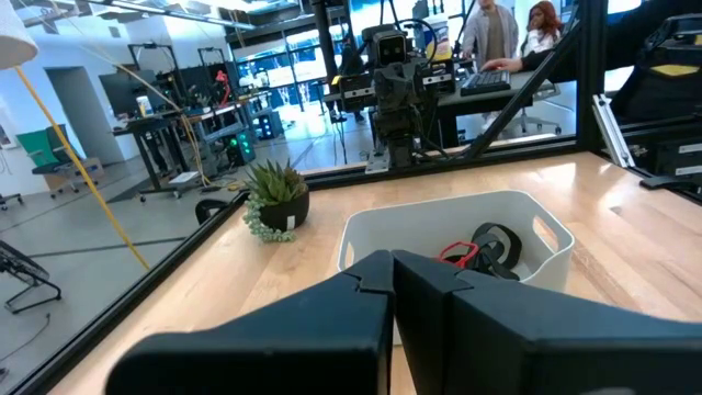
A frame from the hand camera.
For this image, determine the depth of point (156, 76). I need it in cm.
396.6 cm
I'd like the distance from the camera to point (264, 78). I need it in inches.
177.3 in
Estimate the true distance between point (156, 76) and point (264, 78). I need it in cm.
122.7 cm
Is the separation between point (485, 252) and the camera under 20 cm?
no
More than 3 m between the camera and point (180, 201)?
yes
